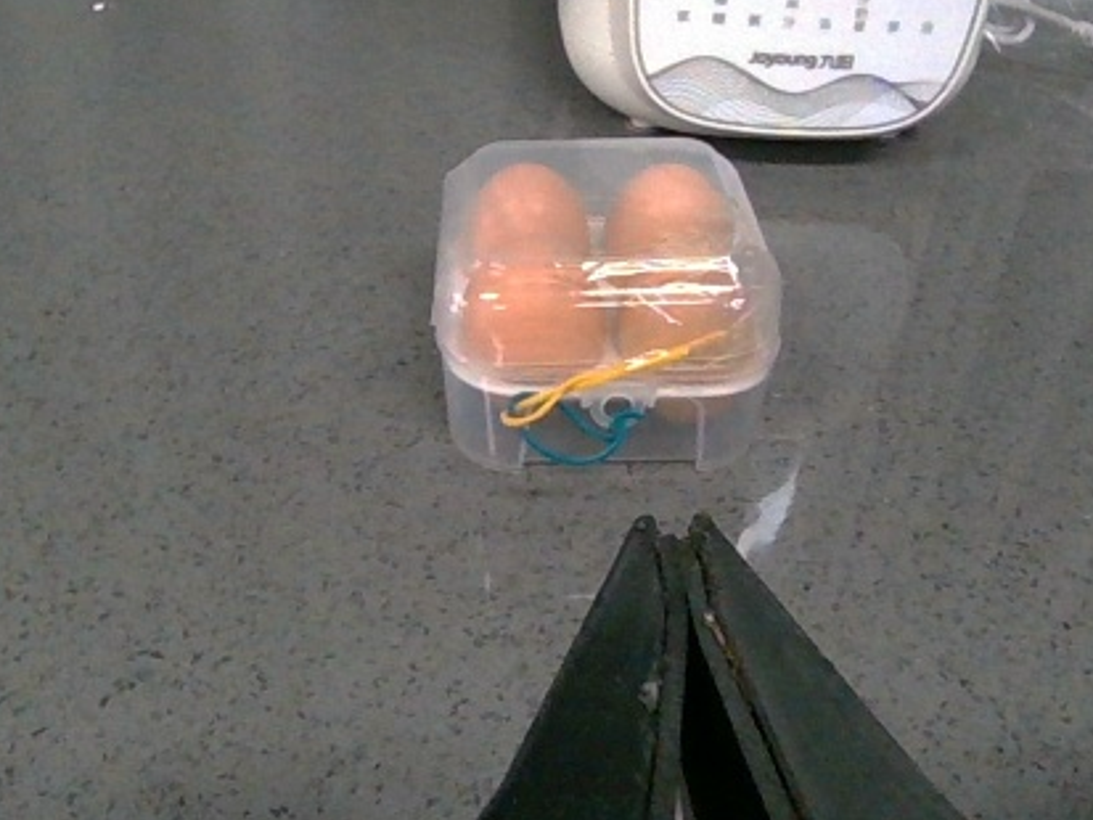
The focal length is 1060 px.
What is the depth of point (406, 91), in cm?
56.1
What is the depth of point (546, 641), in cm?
26.5
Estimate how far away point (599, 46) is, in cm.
48.7
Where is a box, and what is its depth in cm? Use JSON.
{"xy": [607, 279], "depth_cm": 30.1}
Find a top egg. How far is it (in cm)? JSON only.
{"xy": [530, 212], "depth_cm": 32.9}
